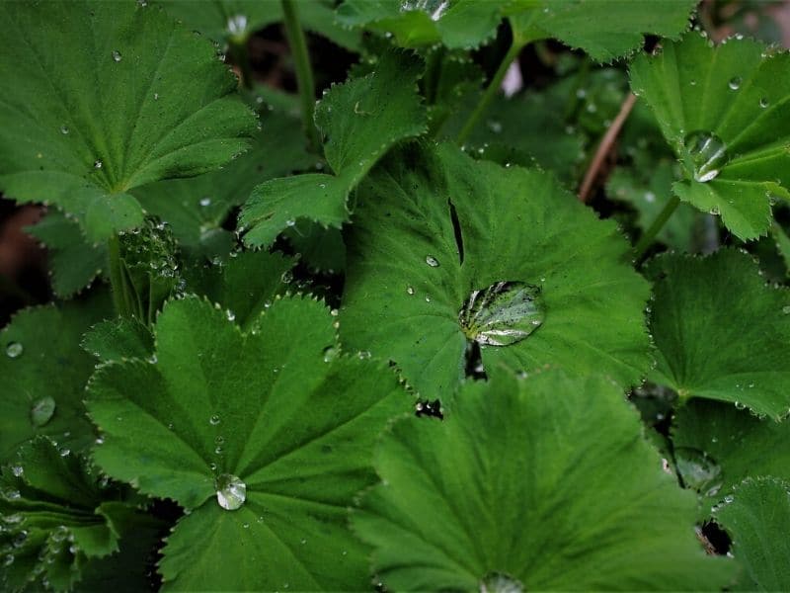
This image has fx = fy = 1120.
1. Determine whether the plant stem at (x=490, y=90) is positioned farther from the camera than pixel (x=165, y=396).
yep
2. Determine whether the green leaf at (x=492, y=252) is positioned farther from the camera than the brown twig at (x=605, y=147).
nope
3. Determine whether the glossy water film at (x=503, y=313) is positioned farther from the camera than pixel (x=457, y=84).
nope
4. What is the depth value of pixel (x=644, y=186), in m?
about 0.36 metres
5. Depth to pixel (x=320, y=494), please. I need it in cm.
about 24 centimetres
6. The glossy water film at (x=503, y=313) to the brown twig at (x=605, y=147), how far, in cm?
about 12 centimetres
